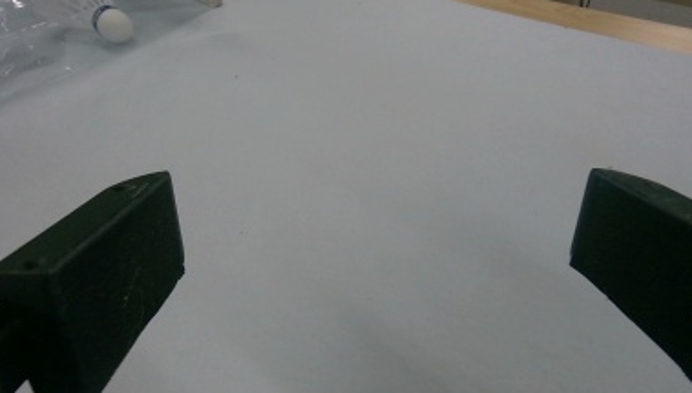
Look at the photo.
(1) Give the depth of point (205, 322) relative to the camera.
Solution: 17 cm.
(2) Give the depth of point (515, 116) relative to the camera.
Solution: 25 cm.
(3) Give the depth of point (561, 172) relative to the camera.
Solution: 22 cm.
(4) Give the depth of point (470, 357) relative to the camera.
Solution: 16 cm.
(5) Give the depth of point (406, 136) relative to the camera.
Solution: 24 cm.
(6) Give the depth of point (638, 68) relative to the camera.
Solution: 28 cm.
